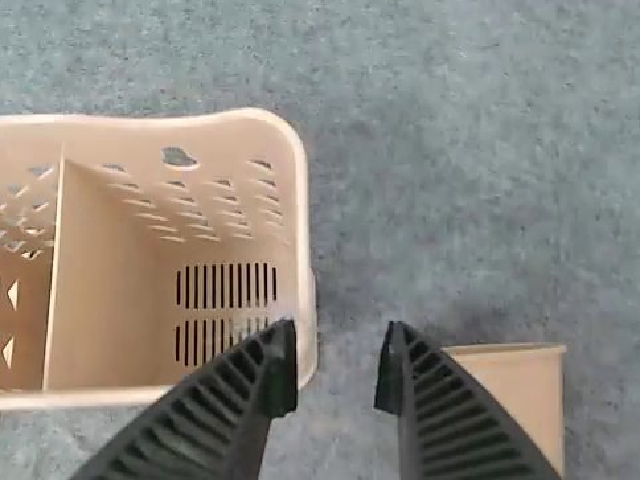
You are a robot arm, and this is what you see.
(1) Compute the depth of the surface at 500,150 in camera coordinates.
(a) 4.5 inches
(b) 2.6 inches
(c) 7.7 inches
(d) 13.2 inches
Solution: (d)
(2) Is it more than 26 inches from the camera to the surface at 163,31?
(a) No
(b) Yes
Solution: (a)
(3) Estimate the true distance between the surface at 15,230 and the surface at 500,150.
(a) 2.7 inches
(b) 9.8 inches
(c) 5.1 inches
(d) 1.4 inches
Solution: (b)
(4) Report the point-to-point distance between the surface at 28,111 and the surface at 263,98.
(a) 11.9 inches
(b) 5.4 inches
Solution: (b)
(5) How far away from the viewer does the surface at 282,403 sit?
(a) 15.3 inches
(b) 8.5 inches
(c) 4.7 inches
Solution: (c)
